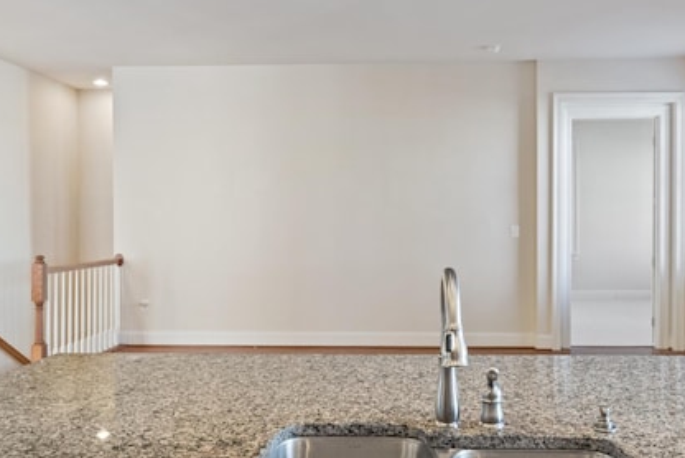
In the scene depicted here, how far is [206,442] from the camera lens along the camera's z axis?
41.8 inches

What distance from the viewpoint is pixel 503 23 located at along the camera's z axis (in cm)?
429

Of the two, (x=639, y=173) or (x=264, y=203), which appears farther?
(x=639, y=173)

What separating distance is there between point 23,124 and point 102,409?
5491 mm

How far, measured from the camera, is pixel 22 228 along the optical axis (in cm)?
598

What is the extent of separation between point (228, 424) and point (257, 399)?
0.16 m

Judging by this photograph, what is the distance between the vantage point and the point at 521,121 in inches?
215

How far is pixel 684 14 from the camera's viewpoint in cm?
398

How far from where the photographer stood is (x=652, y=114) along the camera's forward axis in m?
5.30

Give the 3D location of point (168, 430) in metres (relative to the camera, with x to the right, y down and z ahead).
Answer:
(-0.30, 0.35, 1.12)

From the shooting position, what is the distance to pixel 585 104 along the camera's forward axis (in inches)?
209

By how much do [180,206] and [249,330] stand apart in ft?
4.29

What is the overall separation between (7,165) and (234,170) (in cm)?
202

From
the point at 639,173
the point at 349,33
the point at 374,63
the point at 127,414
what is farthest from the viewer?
the point at 639,173

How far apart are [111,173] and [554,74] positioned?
466cm

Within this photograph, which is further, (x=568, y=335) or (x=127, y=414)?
(x=568, y=335)

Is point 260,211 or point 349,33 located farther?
point 260,211

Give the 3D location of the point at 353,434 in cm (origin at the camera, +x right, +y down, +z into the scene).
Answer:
(2, 38, 116)

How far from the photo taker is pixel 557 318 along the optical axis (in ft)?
17.7

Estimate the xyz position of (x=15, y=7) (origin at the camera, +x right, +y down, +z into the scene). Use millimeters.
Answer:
(-2123, -1448, 4141)

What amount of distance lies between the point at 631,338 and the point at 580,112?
2.32 m

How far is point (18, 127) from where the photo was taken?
589 cm

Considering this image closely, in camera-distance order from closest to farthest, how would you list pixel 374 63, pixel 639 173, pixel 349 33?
1. pixel 349 33
2. pixel 374 63
3. pixel 639 173
